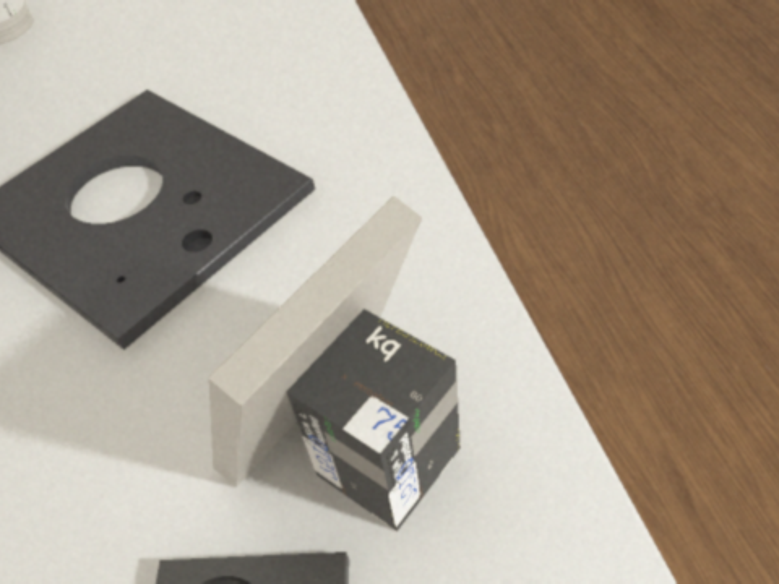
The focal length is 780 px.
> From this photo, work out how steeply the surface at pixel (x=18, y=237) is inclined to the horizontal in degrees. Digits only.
0
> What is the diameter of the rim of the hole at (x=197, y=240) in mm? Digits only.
16
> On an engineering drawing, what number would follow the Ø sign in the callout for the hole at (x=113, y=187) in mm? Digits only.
54
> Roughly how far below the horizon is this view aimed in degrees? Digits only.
51
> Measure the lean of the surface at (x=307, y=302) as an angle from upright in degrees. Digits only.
70
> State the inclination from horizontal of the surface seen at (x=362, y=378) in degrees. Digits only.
0
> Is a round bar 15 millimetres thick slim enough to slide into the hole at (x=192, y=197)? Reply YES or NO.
NO
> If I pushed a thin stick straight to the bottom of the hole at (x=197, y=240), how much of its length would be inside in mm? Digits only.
6
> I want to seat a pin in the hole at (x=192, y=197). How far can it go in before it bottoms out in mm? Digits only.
4
